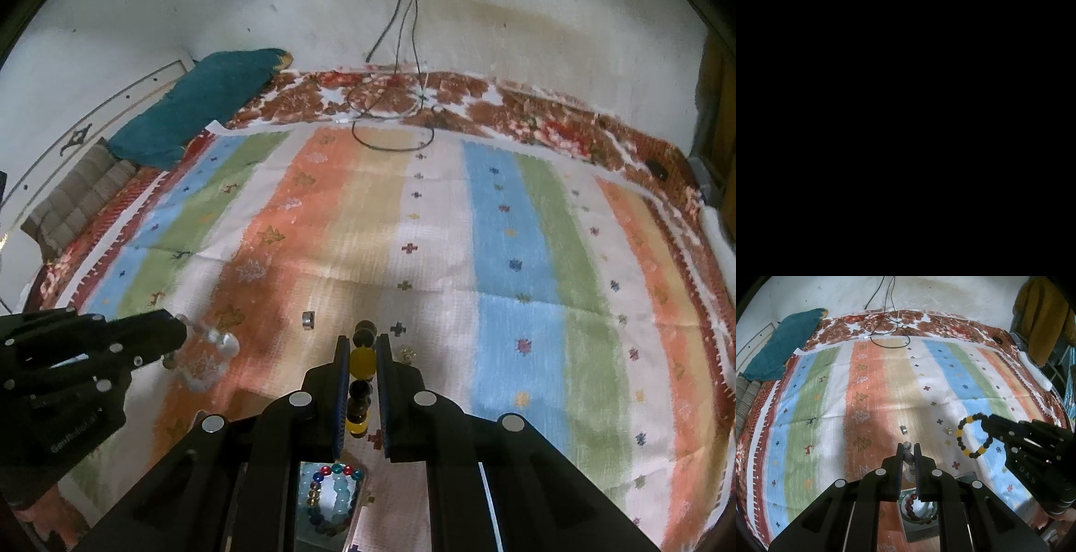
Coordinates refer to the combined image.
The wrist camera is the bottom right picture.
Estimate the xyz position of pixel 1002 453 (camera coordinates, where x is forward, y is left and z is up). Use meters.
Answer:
(0.281, -0.261, -0.103)

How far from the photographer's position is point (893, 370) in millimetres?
407

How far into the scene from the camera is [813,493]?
0.182 m

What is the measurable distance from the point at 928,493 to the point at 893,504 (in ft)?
0.621

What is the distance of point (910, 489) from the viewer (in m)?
0.222

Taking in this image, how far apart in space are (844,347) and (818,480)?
52.8 centimetres

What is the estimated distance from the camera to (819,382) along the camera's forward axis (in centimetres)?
35.1

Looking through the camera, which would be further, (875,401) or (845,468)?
(875,401)

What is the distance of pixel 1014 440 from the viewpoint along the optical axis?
0.092 m

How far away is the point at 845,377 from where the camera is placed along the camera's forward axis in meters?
0.368

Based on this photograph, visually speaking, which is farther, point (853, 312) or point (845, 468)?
point (853, 312)

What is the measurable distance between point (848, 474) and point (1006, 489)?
380 millimetres

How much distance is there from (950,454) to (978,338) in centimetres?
86.8

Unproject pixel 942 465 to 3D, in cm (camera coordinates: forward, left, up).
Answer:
(26.3, -7.4, -10.7)

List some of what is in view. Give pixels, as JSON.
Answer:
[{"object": "silver ring", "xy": [904, 429]}, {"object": "dark red bracelet", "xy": [911, 504]}, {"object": "grey box", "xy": [920, 534]}, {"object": "black cable", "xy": [889, 329]}, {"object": "clear-bead bracelet", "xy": [909, 458]}, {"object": "teal pillow", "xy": [781, 346]}]

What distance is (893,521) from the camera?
18.2 centimetres

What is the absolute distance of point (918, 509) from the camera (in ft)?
0.666
